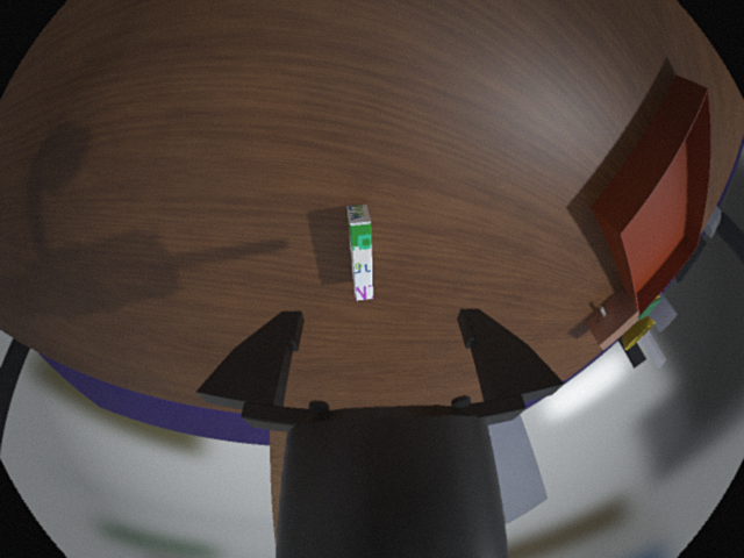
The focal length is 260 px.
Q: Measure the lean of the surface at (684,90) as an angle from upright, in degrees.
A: about 0°
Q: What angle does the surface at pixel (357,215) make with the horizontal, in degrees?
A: about 90°
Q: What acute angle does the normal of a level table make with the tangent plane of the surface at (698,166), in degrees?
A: about 0°
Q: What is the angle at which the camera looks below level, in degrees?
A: about 45°
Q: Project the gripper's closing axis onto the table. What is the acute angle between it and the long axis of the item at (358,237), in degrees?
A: about 89°
